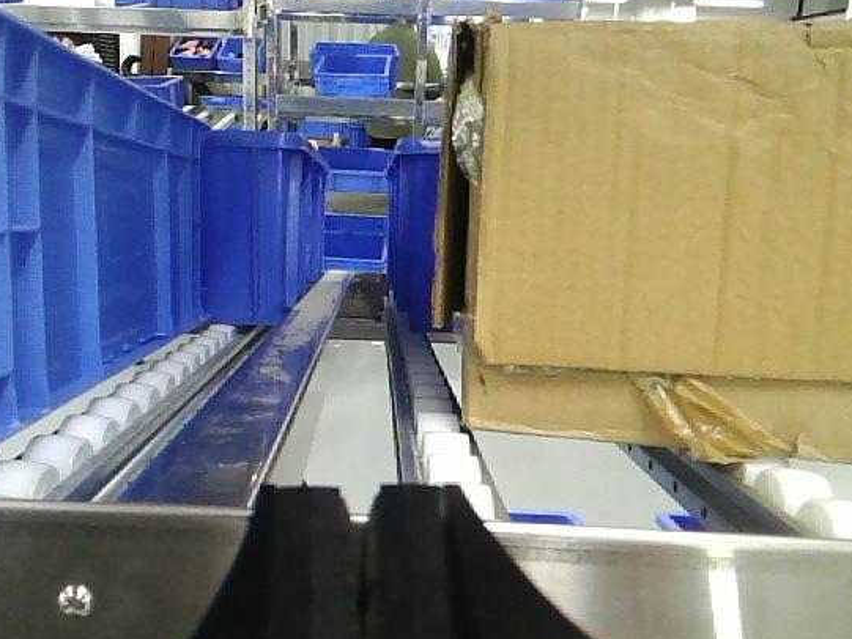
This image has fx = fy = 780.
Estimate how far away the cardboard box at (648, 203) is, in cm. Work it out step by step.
Actual span ≈ 18.5 cm
Opposite edges: (648, 24), (648, 443)
Apparent span = 443 - 24 = 419 px
Depth = focal length · actual span / apparent span = 780 · 18.5 / 419 = 34.4 cm
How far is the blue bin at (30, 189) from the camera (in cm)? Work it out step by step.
Actual span ≈ 15.6 cm
Opposite edges: (30, 29), (30, 419)
Apparent span = 419 - 29 = 390 px
Depth = focal length · actual span / apparent span = 780 · 15.6 / 390 = 31.2 cm
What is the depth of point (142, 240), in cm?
49.6
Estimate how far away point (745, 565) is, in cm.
19.4
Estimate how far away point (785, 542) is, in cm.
19.9
